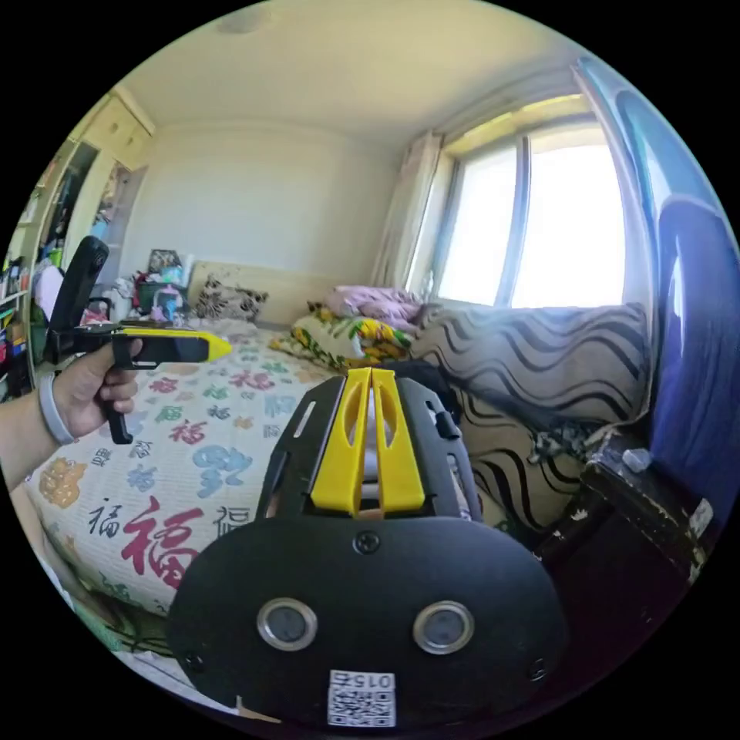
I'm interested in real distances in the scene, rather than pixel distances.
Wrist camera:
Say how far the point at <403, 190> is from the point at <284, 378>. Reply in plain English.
Roughly 184.4 centimeters in a straight line.

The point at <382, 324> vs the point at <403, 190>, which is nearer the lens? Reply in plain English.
I'd say the point at <382, 324>.

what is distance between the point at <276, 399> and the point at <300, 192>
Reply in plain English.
Close to 203.9 centimeters.

